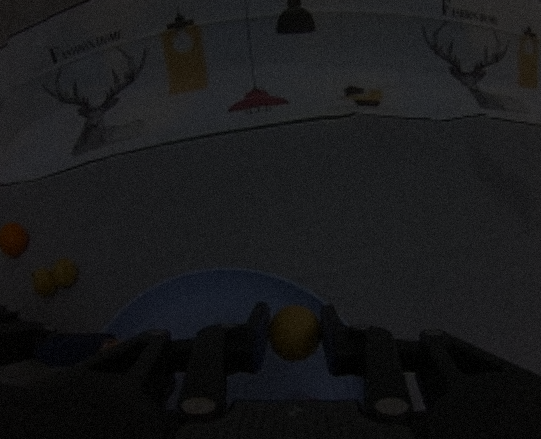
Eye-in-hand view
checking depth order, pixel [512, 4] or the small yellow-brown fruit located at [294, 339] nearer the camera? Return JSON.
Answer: {"estimate": "small yellow-brown fruit located at [294, 339]"}
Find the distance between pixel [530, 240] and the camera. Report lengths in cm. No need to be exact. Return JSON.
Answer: {"estimate_cm": 25}
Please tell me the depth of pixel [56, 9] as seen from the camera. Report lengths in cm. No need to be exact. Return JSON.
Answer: {"estimate_cm": 34}
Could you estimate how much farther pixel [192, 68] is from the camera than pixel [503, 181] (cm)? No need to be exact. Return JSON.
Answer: {"estimate_cm": 15}
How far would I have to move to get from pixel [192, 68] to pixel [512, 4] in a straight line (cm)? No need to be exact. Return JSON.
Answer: {"estimate_cm": 58}
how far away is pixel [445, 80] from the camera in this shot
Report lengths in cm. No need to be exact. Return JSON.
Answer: {"estimate_cm": 46}
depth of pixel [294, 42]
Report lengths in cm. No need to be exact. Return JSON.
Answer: {"estimate_cm": 44}
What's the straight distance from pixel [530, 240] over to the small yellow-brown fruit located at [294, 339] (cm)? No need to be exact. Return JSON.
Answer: {"estimate_cm": 28}
